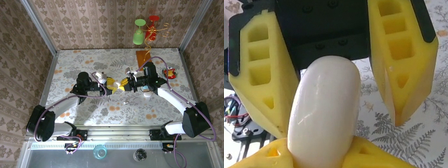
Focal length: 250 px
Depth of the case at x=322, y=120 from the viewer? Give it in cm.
7.5 cm
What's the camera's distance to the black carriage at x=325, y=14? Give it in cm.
15.4 cm
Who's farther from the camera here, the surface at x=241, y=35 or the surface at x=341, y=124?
The surface at x=241, y=35
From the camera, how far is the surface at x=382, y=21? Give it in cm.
11.9 cm
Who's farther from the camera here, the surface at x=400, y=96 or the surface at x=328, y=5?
The surface at x=328, y=5
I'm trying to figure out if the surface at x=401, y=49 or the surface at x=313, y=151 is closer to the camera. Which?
The surface at x=313, y=151
